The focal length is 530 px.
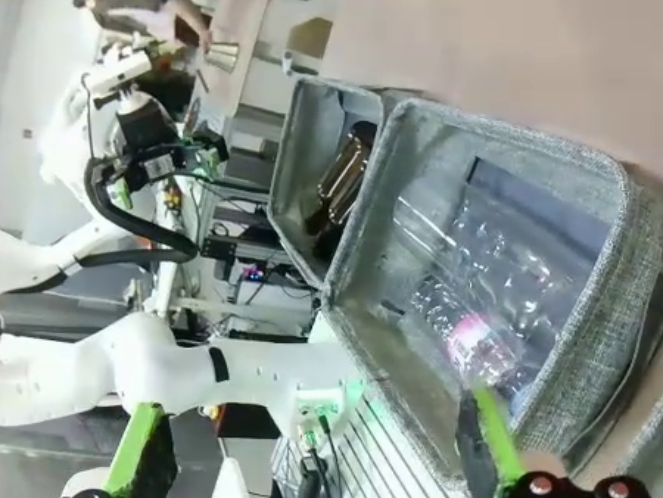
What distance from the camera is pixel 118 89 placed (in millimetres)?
572

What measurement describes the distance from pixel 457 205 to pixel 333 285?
0.476ft

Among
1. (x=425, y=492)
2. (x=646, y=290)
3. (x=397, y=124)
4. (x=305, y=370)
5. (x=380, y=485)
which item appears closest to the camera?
(x=646, y=290)

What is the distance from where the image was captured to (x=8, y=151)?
4.335m

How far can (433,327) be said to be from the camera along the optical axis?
0.506 m

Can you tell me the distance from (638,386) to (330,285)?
1.000ft

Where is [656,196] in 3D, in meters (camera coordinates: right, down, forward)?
(0.186, -0.031, 0.267)

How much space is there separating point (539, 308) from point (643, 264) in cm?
14.3

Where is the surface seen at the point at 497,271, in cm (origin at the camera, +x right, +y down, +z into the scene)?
(14.6, 1.9, 45.6)

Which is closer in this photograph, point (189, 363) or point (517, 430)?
point (517, 430)

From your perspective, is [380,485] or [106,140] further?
[380,485]

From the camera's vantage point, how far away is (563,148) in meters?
0.299

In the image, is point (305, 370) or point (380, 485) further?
point (305, 370)

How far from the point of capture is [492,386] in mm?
430

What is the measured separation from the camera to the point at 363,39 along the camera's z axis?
772 mm

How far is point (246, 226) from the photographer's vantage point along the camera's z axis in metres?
2.506

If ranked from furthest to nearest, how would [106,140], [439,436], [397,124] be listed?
[106,140]
[397,124]
[439,436]

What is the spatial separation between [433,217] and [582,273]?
0.185 meters

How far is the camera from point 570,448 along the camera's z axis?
1.043ft

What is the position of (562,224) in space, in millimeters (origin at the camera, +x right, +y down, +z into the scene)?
(182, -20, 397)

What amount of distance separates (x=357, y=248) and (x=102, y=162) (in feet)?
1.051

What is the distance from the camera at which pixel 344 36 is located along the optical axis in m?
0.835

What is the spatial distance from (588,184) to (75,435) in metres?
3.754
